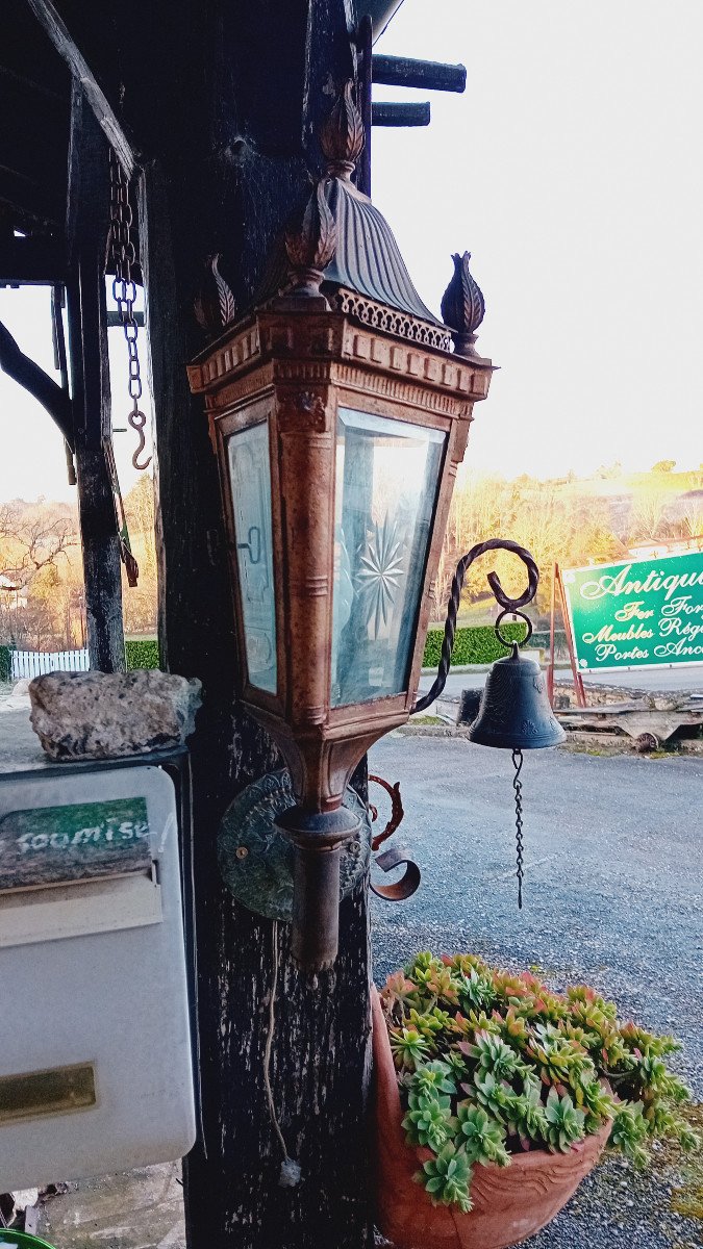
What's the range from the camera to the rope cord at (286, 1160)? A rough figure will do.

~34 in.

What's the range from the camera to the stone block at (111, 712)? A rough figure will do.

~31 in.

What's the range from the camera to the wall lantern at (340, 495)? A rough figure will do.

~24 in.

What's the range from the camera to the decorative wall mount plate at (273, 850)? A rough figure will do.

~32 in.

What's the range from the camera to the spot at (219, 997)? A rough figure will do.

~33 in.

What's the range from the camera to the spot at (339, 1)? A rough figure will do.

~31 in.

